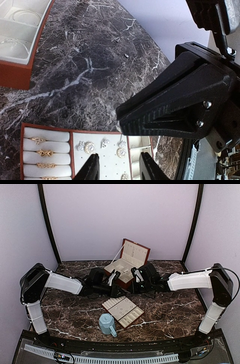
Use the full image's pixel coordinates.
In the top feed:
1. How distant is the spot at pixel (141, 104) from the tray at (52, 133) (centimetres)? Roughly is fine.
11 cm
2. Could you estimate how far the spot at pixel (141, 104) is from the camera (centimetres)? Roughly is fine.
9 cm
3. Estimate the true distance between the spot at pixel (68, 74) and the mixed jewelry at (90, 146). (in centimetres) Roughly is fine.
12 cm
4. i need the depth for the mixed jewelry at (90, 146)
(in centimetres) Roughly is fine.
15 cm
